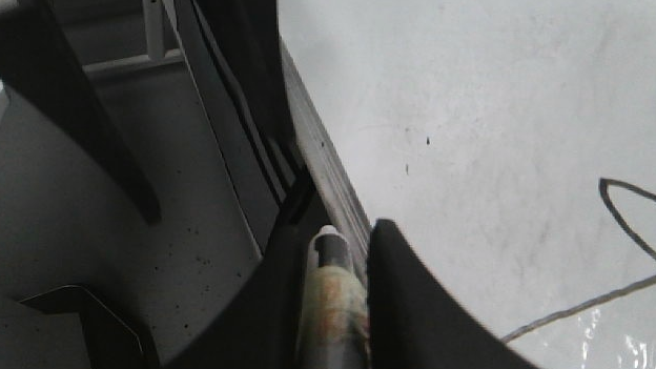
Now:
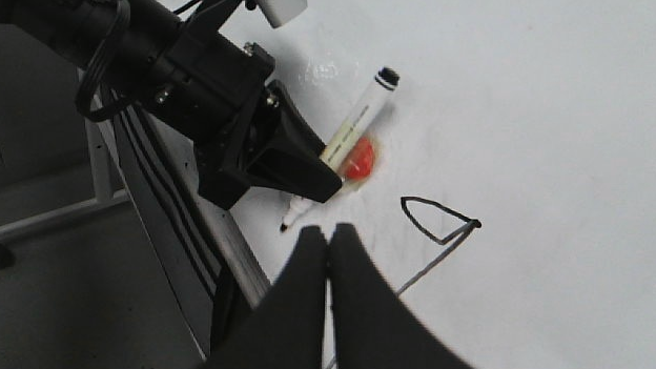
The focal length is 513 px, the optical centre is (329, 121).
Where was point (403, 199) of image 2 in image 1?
[603, 181]
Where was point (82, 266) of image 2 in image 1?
[132, 122]
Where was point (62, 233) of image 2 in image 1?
[113, 86]
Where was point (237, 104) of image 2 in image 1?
moved
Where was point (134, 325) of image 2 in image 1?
[181, 186]
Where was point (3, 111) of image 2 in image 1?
out of view
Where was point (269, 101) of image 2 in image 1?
moved
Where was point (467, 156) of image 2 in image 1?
out of view
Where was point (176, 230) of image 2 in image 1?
[243, 123]
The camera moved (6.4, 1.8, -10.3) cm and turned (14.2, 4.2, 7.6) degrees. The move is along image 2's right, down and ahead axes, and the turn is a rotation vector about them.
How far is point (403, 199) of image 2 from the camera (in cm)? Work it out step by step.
In image 1: (603, 181)
Lens distortion: small
Corrected for the turn = (603, 181) rotated by (-14.2, -4.2, -7.6) degrees = (583, 275)
Parallax in x = 583 − 403 = 180 px
Pixels from centre = 583 − 329 = 254 px
Depth = (focal length × move right − pixels from centre × move ahead) ÷ parallax = (513 × 6.4 − 254 × (-10.3)) ÷ 180 = (3283.2 − (-2616.2)) ÷ 180 = 5899.4 ÷ 180 = 32.8 cm
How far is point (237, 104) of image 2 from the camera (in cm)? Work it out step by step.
In image 1: it moved, so can't triangulate
Estimated depth ≈ 30.0 cm
